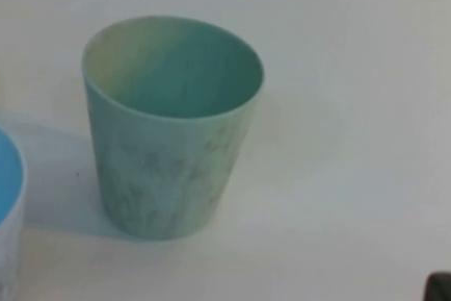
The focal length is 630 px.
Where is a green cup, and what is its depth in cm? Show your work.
Location: (173, 82)
Endpoints: (173, 17), (173, 237)
Size in pixels = 237 − 17 = 220 px
True size ≈ 10.7 cm
Depth = focal length × true size ÷ size in pixels = 630 × 10.7 ÷ 220 = 30.6 cm
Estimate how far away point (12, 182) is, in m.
0.225
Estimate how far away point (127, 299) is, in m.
0.290
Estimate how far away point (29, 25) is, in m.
0.438
